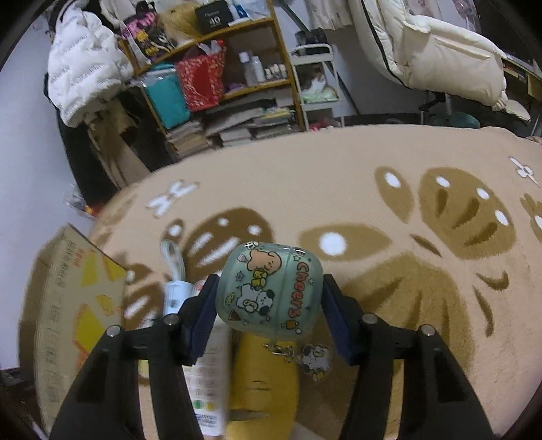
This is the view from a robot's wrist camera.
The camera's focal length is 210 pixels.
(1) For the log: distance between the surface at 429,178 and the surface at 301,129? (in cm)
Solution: 87.0 centimeters
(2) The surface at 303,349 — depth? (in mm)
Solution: 139 millimeters
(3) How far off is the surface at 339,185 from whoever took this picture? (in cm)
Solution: 24.8 centimeters
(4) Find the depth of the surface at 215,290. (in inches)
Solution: 4.1 inches
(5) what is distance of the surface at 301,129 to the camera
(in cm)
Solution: 97.3 centimeters
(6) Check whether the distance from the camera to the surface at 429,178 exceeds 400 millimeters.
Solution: No
